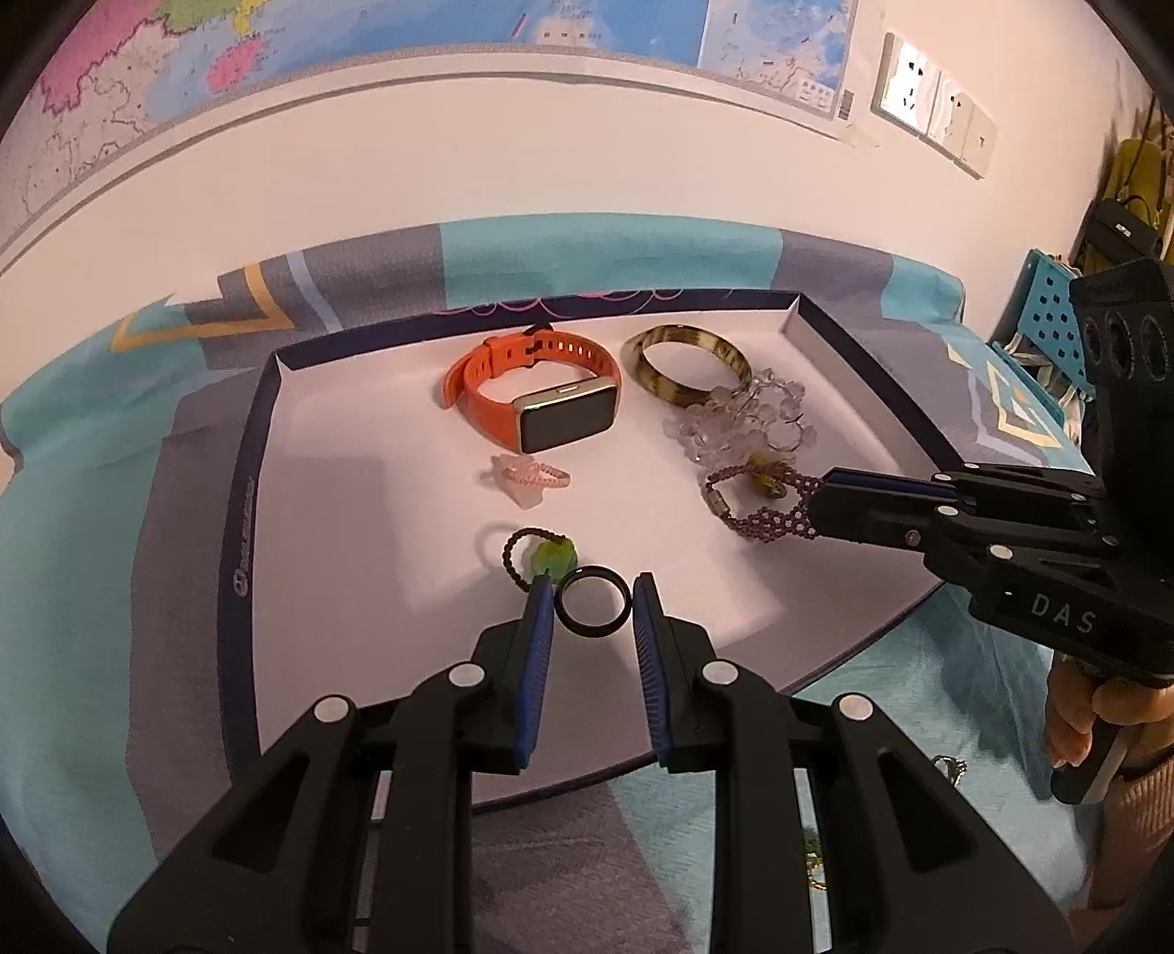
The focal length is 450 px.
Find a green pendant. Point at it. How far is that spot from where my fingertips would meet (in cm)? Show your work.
Where the fingertips would meet: pixel (589, 591), depth ≈ 13.1 cm
Green pendant: pixel (556, 558), depth ≈ 13.9 cm
Forward = object depth - fingertip depth = 13.9 - 13.1 = 0.8 cm
Right of the fingertips ≈ -1.0 cm
Down from the fingertips ≈ -0.8 cm
Straight-line distance = √(forward² + right² + down²) = √(0.8² + (-1.0)² + (-0.8)²) = 1.5 cm
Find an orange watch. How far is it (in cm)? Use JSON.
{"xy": [548, 419], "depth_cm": 16.6}
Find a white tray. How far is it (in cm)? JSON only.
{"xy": [381, 577], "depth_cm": 13.5}
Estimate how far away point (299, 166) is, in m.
0.169
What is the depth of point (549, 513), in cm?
15.9
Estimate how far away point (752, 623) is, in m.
0.140
